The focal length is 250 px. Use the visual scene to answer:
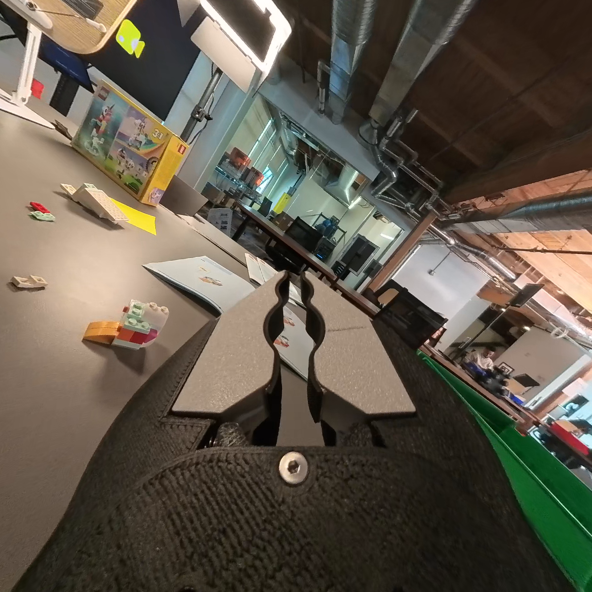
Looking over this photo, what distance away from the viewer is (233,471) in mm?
50

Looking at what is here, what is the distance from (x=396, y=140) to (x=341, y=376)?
5.102 m

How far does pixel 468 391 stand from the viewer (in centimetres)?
41.4

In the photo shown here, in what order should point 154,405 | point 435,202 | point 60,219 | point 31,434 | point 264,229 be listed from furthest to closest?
1. point 435,202
2. point 264,229
3. point 60,219
4. point 31,434
5. point 154,405

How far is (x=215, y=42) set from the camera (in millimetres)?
683

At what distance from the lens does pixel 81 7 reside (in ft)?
1.383

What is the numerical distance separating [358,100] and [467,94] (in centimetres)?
179.2

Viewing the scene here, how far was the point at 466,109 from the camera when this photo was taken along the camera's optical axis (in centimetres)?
327.5

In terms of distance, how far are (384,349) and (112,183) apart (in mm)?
592

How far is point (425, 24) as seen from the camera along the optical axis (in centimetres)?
209.2

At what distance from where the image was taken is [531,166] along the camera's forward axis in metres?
2.784

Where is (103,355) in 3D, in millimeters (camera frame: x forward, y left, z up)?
(166, 129, -40)

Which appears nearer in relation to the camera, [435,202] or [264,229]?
[264,229]

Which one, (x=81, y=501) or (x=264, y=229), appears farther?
(x=264, y=229)

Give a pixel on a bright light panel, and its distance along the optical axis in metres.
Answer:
(243, 41), 0.503 metres

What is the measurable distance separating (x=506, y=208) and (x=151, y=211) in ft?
14.618

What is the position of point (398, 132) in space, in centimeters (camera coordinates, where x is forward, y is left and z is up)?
(389.1, -160.6, 255.7)

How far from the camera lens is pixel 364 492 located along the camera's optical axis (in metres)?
0.047
